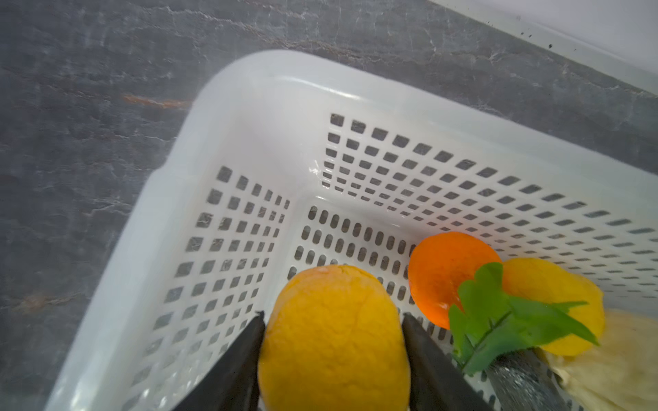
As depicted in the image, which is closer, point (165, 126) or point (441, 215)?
point (441, 215)

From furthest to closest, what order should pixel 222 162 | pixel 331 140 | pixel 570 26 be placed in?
pixel 570 26 → pixel 331 140 → pixel 222 162

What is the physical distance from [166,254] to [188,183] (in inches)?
1.03

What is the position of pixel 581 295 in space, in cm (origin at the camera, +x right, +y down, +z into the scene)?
(14.5, 5.4, 13.5)

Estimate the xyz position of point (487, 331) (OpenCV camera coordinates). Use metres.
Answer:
(0.092, 0.075, 0.137)

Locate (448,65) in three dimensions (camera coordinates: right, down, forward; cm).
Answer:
(10.6, -11.3, 21.2)

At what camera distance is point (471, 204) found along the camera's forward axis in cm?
13.3

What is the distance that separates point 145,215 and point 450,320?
0.519 feet

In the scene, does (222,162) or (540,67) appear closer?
(222,162)

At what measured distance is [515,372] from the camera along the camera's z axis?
0.482ft

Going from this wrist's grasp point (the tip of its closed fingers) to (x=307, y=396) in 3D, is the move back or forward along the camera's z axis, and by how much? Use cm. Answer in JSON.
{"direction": "back", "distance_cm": 2.4}

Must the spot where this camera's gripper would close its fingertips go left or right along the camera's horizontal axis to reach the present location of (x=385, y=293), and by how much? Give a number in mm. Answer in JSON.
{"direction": "right", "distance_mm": 22}

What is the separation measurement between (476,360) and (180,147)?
197mm

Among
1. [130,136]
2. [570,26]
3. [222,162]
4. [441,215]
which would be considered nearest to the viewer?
[222,162]

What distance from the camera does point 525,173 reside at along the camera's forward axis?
0.10 m

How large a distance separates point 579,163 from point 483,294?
73mm

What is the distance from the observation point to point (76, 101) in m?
0.20

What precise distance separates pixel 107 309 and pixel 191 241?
0.03 meters

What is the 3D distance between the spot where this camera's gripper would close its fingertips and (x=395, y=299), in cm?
10.4

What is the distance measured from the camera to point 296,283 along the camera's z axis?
0.09 meters

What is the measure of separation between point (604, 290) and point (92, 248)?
39.9 centimetres

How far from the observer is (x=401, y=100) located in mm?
94

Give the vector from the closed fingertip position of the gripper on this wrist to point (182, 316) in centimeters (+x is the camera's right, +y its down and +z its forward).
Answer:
(-6.6, -0.1, 0.8)

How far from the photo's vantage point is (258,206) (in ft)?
0.44

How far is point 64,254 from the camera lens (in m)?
0.19

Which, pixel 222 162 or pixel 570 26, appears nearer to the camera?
pixel 222 162

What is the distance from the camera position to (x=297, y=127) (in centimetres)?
11.6
